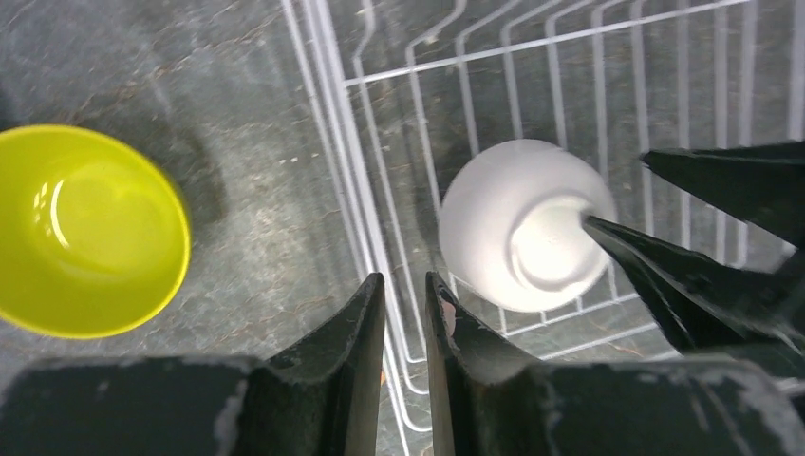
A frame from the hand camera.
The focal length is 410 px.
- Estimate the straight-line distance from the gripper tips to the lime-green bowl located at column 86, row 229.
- 218mm
